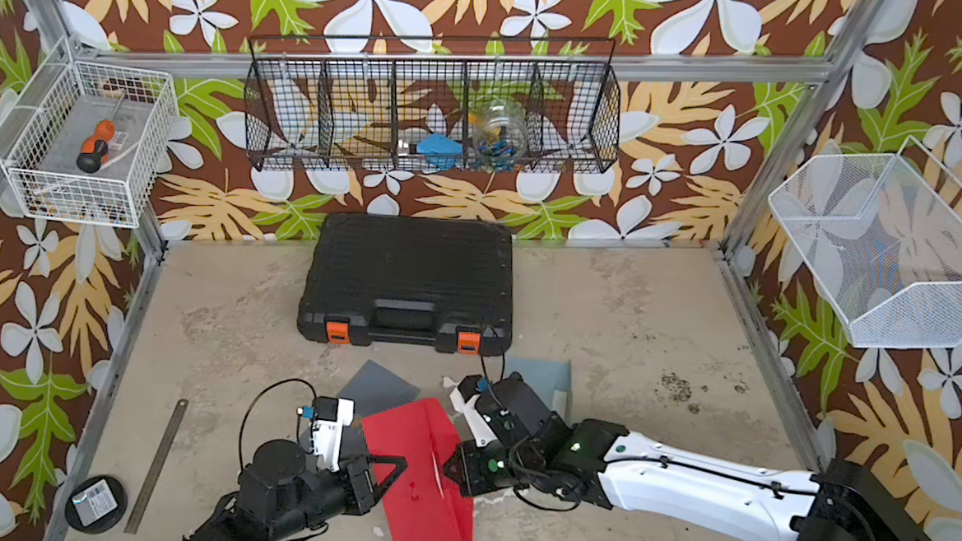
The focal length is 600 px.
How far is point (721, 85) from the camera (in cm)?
99.5
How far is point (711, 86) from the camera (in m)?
1.00
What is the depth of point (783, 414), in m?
1.02
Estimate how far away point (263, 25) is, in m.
0.92
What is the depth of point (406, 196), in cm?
118.7
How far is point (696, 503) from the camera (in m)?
0.52
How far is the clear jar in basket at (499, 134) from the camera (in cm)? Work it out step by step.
Edge pixels: (499, 96), (499, 171)
Physical size ≈ 11.9 cm
Size in the image = 171 − 96 = 75 px
Distance = focal length × physical size ÷ size in the image = 600 × 11.9 ÷ 75 = 95.2 cm
